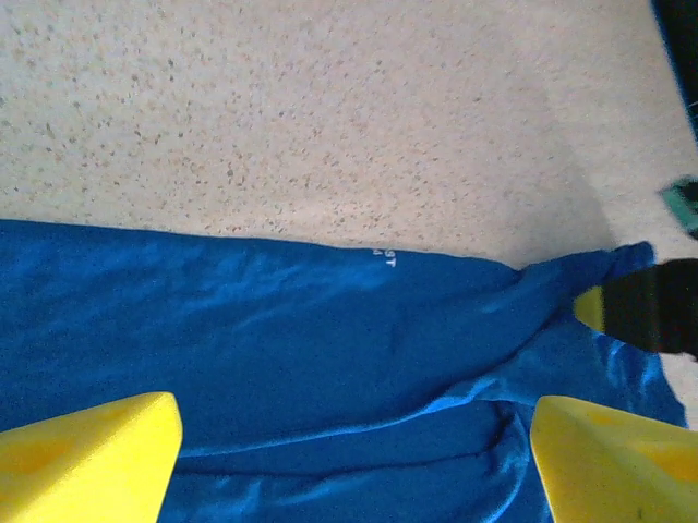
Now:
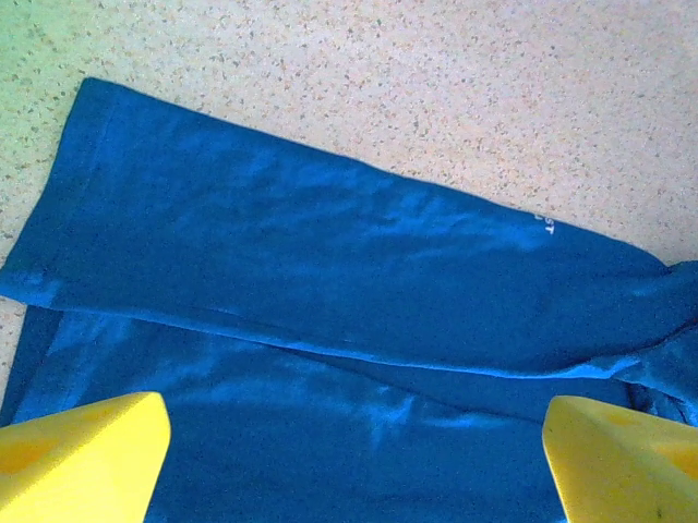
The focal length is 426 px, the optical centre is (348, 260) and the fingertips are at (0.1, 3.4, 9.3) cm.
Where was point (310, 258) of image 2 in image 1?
[112, 357]
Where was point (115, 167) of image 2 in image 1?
out of view
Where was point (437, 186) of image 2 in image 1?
[259, 241]
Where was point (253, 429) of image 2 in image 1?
out of view
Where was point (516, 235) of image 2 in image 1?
[355, 277]
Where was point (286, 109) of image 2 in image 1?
[61, 185]
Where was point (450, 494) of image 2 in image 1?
out of view
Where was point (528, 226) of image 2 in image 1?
[367, 263]
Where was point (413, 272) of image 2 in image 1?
[243, 343]
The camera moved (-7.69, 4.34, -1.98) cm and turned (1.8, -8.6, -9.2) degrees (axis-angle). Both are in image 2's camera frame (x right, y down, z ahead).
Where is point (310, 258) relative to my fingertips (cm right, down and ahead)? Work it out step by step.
In image 1: (112, 357)
Lens distortion: small
Without the rotation = (112, 357) rotated by (-1.8, 8.6, 9.2) degrees = (176, 332)
Parallax in x = 176 − 310 = -134 px
Pixels from centre = 176 − 348 = -172 px
Depth = (focal length × move right − pixels from centre × move ahead) ÷ parallax = (426 × (-7.69) − (-172) × (-1.98)) ÷ (-134) = (-3275.94 − 340.56) ÷ (-134) = -3616.5 ÷ (-134) = 27.0 cm
Right of the camera = (x − centre x) × depth ÷ focal length = (310 − 348) × 27.0 ÷ 426 = -2.4 cm
Down from the camera = (y − centre y) × depth ÷ focal length = (258 − 260) × 27.0 ÷ 426 = -0.1 cm
From the fingertips = (right, down, depth) − fingertips = (-2.4, -0.1, 27.0) − (0.1, 3.4, 9.3) = (-2.5, -3.5, 17.7) cm
Between the fingers? no
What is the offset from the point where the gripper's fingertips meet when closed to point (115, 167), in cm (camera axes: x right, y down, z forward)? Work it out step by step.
In image 1: out of view, so can't triangulate
Estimated depth ≈ 23.9 cm
Right of the camera ≈ -13.3 cm
Down from the camera ≈ -5.3 cm
From the fingertips = (right, down, depth) − fingertips = (-13.3, -5.3, 23.9) − (0.1, 3.4, 9.3) = (-13.4, -8.7, 14.6) cm
Between the fingers? no
